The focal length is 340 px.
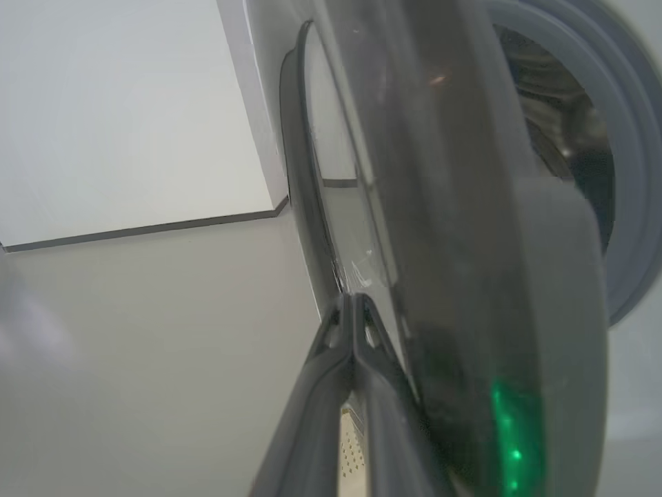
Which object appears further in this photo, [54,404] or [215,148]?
[215,148]

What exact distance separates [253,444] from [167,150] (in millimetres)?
1587

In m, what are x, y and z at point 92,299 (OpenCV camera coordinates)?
(-1.037, 0.221, 1.475)

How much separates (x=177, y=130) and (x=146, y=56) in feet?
1.068

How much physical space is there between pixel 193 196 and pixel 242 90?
614 mm

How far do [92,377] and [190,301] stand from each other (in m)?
0.399

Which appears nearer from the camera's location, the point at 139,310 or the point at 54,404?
the point at 54,404

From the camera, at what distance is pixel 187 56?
5.194ft

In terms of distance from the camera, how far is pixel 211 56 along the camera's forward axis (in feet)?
5.151

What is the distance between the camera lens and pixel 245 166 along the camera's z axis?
176.1 cm

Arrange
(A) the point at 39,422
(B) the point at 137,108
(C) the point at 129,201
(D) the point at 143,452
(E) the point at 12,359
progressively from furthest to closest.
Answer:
(C) the point at 129,201 → (B) the point at 137,108 → (E) the point at 12,359 → (A) the point at 39,422 → (D) the point at 143,452

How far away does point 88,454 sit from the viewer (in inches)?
27.89

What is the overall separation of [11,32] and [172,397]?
6.654 ft

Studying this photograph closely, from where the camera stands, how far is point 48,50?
169.7cm

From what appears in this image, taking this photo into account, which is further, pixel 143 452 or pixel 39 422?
pixel 39 422

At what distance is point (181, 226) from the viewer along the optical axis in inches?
79.02

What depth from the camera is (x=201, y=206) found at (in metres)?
1.886

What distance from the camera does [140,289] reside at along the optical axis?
4.834 feet

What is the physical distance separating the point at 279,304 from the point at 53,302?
45.48 inches

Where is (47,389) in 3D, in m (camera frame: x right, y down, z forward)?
(-0.819, 0.405, 0.947)

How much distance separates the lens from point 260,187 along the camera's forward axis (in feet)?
5.920

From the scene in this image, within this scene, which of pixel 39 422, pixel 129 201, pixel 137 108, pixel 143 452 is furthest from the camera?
pixel 129 201

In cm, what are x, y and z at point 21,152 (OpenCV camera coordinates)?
(-178.0, -55.3, 198.8)
